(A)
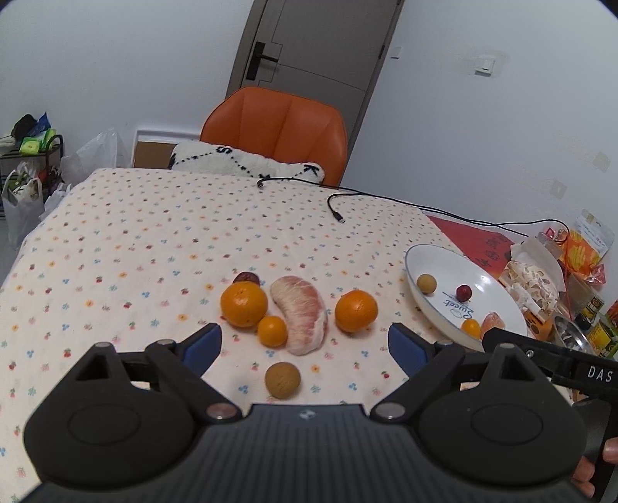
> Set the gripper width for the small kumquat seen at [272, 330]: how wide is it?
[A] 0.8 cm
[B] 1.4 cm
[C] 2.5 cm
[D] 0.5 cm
C
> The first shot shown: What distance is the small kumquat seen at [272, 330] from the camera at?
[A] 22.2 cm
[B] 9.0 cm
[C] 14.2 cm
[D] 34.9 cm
A
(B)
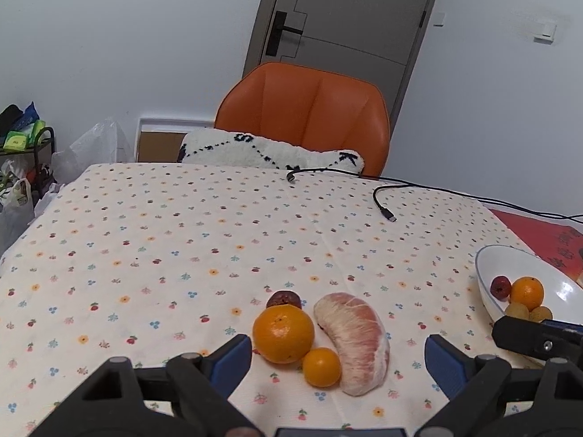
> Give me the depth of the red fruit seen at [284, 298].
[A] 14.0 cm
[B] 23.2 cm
B
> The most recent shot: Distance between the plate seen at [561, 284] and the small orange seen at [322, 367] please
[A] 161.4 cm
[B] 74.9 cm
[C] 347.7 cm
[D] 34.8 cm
D
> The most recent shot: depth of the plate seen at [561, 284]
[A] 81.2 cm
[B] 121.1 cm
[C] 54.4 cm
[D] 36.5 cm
D
